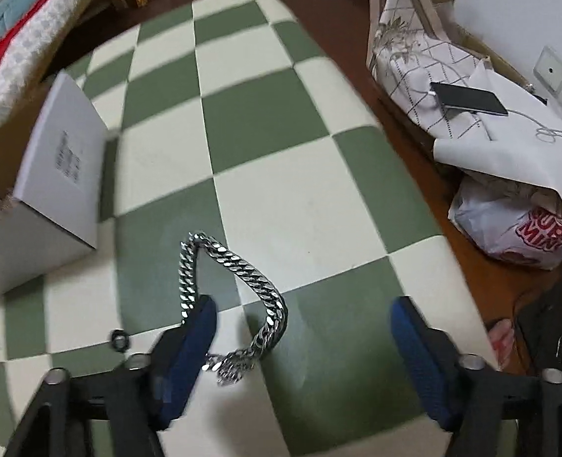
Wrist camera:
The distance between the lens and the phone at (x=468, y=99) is 17.9 inches.
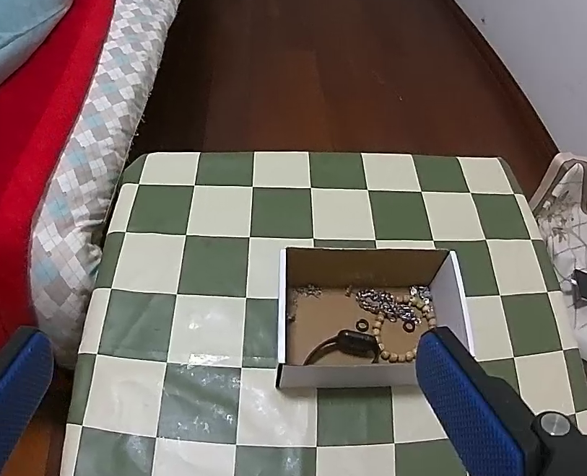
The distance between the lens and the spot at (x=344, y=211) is 21.9 inches.
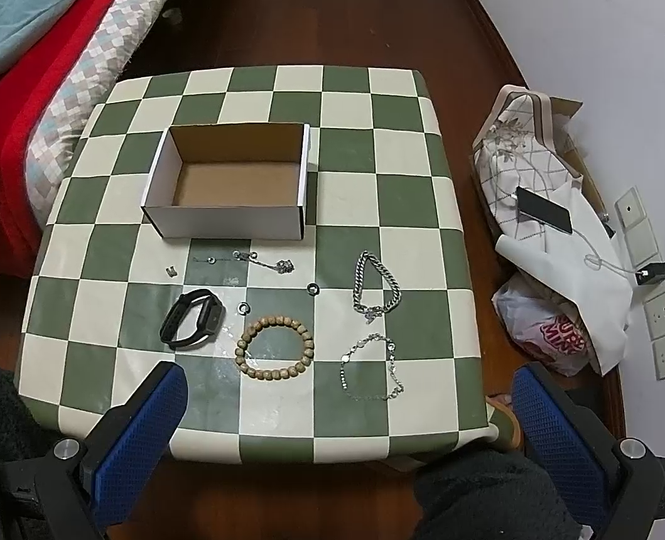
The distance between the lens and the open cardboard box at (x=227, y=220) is 16.3 inches.
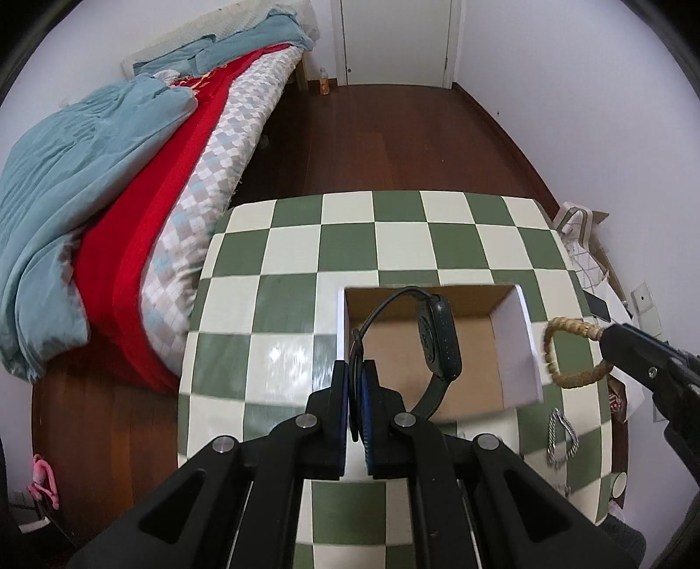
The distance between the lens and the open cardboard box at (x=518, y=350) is 8.9 inches.
